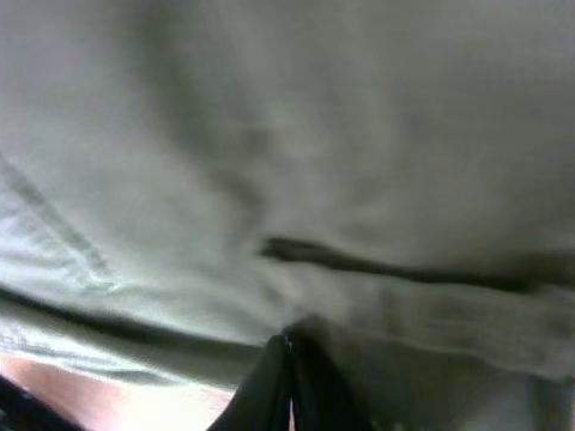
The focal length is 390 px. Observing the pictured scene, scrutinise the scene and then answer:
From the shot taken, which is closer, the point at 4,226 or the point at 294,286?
the point at 294,286

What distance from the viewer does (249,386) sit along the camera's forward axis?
6.7cm

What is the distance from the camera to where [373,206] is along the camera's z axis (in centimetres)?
8.4

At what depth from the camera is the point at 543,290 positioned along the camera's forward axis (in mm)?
75

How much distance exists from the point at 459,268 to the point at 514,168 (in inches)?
0.98

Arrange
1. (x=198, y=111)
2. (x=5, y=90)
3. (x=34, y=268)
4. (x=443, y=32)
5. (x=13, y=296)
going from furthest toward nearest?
1. (x=13, y=296)
2. (x=34, y=268)
3. (x=5, y=90)
4. (x=198, y=111)
5. (x=443, y=32)

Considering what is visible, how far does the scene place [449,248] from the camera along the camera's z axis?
0.080m

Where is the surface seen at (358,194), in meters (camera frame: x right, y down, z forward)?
(0.015, -0.005, 0.084)

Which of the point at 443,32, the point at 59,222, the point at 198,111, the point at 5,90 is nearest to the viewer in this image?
the point at 443,32

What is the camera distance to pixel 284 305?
0.111 meters

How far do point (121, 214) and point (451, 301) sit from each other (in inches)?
4.06

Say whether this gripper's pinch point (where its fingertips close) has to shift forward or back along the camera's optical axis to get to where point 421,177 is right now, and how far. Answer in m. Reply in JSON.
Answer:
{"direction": "back", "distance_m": 0.020}

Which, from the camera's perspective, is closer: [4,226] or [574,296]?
[574,296]

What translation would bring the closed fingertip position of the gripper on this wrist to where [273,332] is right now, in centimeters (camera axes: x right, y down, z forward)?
(-0.5, 0.1, 2.4)

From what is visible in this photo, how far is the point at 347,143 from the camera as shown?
79 mm

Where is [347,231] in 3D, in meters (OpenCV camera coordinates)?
(0.014, 0.004, 0.090)

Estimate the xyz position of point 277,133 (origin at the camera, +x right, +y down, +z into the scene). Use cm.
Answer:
(-0.2, -1.8, 8.5)

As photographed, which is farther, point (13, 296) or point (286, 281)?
point (13, 296)

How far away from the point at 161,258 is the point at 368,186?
0.261ft

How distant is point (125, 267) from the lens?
14.4 centimetres

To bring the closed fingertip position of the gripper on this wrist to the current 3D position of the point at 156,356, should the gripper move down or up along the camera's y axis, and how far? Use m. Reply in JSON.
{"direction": "down", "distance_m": 0.023}

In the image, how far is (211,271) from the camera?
0.397 ft

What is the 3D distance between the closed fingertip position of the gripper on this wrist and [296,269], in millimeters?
21

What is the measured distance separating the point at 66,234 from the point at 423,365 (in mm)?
137

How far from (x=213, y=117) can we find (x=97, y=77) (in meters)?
0.036

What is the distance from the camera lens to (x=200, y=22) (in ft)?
0.260
